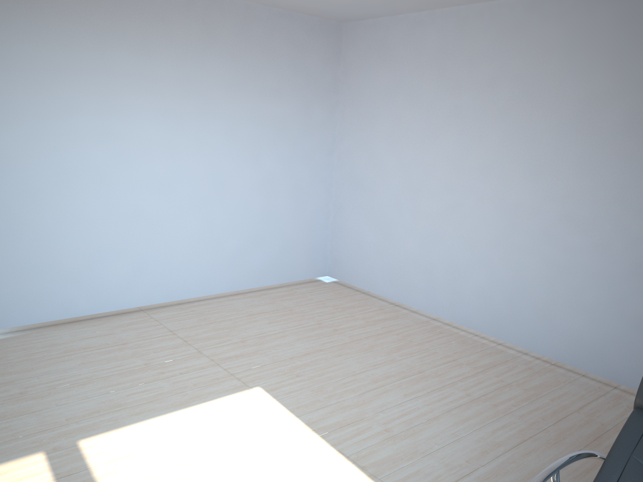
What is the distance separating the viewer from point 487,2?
4.78 metres

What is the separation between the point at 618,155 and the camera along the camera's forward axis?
4072mm

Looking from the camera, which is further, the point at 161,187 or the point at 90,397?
the point at 161,187

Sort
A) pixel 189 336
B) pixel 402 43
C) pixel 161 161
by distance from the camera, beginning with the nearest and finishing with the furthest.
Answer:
pixel 189 336
pixel 161 161
pixel 402 43

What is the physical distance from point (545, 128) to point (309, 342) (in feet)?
8.56

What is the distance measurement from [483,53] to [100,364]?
4.03 meters

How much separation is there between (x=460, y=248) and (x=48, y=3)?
4.01m

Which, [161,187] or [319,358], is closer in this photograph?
[319,358]

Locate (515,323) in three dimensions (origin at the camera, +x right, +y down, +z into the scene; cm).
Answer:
(169, 72, 483)

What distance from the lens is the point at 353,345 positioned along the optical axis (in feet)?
15.5

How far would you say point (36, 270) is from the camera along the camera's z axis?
460cm

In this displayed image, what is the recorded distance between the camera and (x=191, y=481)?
9.30 ft

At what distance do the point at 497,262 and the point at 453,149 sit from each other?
3.69ft

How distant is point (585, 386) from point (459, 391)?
40.8 inches

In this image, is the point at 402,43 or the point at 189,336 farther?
the point at 402,43

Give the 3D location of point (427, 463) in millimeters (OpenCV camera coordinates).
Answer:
(595, 1244, 3112)

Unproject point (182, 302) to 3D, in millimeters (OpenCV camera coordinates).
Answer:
(-1382, 608, 5532)

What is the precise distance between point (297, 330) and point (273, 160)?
1.91m

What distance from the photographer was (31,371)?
3.92 m

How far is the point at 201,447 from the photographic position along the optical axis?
3.13m

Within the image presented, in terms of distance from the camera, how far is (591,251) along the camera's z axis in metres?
4.28

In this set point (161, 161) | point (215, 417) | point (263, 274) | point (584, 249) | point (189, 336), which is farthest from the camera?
point (263, 274)

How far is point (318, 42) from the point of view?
5.98m
